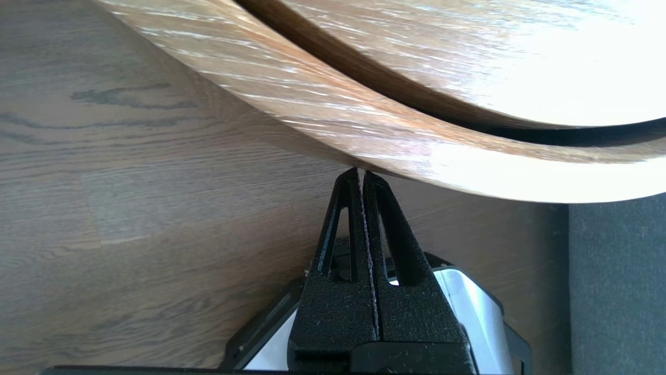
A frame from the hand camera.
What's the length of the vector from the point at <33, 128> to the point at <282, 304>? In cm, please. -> Roughly 45.2 centimetres.
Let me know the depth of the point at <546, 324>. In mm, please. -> Estimated at 951 millimetres.
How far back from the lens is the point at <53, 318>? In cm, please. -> I'd estimate 55.9 centimetres.
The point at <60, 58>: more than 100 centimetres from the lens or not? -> no
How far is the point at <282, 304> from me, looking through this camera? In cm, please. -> That's 46.5 centimetres.
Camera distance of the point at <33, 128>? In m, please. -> About 0.502 metres.
